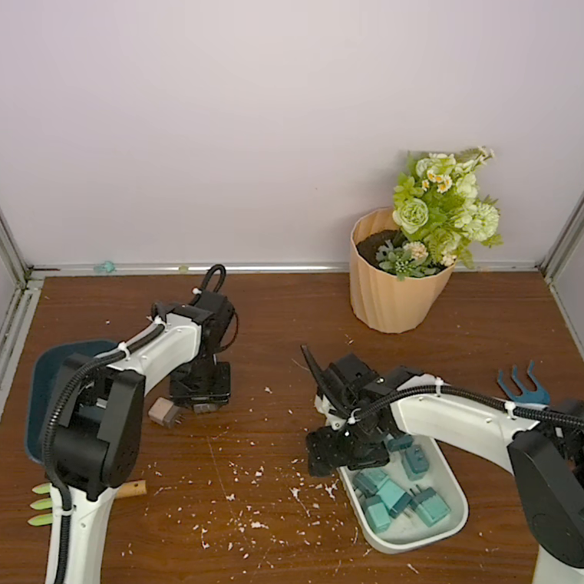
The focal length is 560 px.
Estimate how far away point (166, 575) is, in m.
0.834
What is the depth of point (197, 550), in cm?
85.5
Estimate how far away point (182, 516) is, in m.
0.889
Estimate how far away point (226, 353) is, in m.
1.100
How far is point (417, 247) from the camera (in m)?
0.992
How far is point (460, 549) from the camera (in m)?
0.853
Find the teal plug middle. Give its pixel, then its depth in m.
(393, 498), 0.870 m
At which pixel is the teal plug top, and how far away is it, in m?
(377, 516), 0.842 m
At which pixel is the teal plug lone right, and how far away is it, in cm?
(415, 463), 89.1 cm
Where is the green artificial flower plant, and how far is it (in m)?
(440, 208), 0.943 m
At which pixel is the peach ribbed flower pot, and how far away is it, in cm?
(383, 300), 103.4 cm
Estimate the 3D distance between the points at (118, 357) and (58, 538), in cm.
20.9
